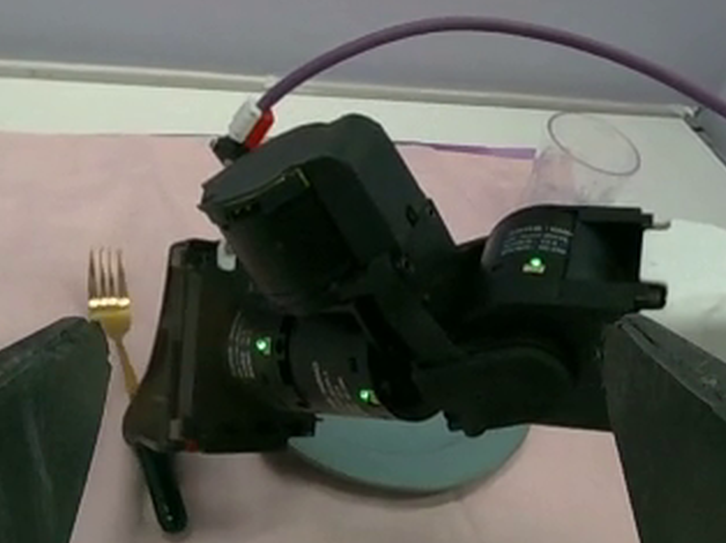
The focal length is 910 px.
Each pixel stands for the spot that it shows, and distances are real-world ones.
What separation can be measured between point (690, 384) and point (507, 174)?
721 mm

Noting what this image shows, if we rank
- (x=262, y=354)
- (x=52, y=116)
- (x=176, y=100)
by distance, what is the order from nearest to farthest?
(x=262, y=354), (x=52, y=116), (x=176, y=100)

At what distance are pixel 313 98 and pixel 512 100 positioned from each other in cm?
23.5

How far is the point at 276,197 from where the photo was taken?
317 millimetres

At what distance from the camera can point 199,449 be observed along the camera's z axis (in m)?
0.420

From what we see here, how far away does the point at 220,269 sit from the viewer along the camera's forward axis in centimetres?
41.5

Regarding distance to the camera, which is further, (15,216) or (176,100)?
(176,100)

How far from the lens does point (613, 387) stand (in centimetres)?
14.7

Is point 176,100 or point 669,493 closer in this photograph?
point 669,493

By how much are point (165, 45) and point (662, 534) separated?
0.718 m

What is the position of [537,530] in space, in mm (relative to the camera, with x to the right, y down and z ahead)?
(105, 155, 546)

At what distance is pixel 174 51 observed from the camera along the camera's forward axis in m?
0.777

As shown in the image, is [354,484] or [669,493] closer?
[669,493]

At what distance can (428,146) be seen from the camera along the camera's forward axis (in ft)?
2.677

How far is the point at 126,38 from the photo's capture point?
75.2cm

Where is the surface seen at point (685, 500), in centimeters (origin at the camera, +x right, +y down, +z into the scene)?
(4.0, 2.8, 11.3)

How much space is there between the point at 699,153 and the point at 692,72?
4.45 inches

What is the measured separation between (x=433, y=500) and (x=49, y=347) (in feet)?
1.425

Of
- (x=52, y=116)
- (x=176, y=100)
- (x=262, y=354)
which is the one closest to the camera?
(x=262, y=354)

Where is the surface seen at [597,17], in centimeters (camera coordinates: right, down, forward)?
(24.2, -26.2, 91.2)

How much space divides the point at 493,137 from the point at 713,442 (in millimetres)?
788

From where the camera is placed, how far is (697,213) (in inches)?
34.94

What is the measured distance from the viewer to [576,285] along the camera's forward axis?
31.2 cm
